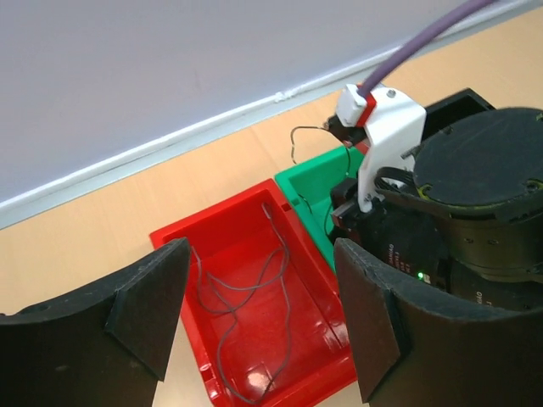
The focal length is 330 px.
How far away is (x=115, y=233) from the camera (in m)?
0.371

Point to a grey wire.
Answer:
(232, 310)

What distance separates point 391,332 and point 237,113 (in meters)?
0.426

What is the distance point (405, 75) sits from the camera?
1.589ft

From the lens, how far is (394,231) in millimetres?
220

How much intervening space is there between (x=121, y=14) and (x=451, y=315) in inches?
14.44

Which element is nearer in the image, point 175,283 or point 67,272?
point 175,283

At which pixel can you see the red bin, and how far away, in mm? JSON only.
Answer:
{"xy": [211, 208], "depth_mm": 293}

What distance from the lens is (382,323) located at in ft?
0.292

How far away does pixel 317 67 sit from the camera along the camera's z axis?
0.484 meters

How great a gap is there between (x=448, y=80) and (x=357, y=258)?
470 mm

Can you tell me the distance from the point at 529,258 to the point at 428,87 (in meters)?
0.398

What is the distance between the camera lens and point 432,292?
84mm

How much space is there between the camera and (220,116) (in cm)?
46.3

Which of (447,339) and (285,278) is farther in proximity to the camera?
(285,278)

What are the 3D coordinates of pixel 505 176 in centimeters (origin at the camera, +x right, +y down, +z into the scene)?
(8.6, -1.2, 12.2)

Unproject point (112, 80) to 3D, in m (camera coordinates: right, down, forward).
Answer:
(-0.175, -0.138, 0.357)

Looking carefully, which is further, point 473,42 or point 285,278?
point 473,42

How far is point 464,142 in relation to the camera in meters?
0.139
